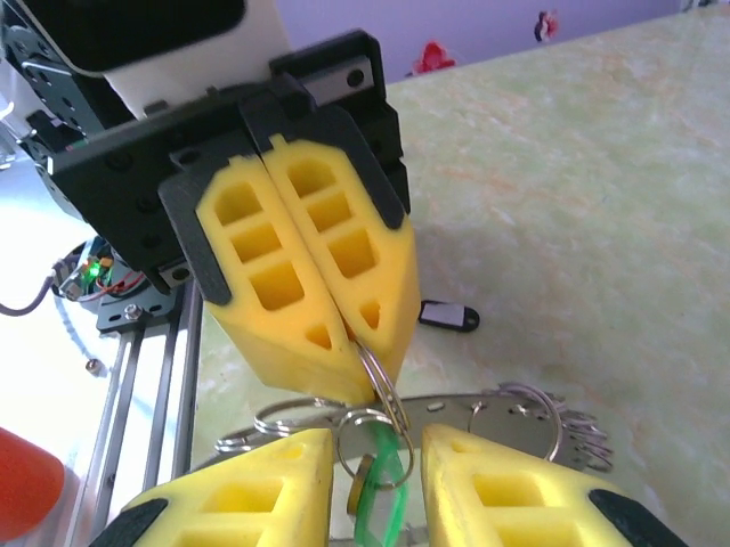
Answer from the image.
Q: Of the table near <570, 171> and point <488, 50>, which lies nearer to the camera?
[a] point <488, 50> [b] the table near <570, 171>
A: [b]
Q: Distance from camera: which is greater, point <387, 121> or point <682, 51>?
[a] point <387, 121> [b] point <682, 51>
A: [b]
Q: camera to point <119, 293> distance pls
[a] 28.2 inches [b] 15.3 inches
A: [b]
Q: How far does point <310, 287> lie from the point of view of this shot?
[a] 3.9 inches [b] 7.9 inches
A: [a]
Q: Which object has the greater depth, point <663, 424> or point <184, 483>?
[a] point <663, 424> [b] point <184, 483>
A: [a]
